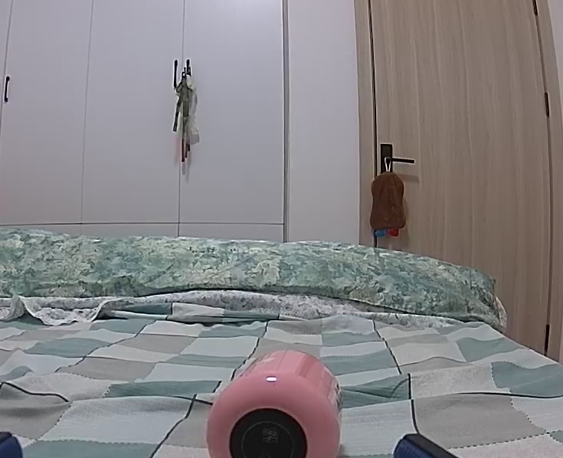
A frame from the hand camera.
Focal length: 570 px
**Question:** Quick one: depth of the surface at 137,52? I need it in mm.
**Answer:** 2376

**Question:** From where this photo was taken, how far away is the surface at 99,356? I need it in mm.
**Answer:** 704

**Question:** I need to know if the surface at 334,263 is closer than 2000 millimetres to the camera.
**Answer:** Yes.

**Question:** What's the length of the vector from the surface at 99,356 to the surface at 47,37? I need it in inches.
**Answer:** 85.4

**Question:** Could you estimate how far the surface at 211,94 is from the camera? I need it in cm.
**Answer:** 236.0

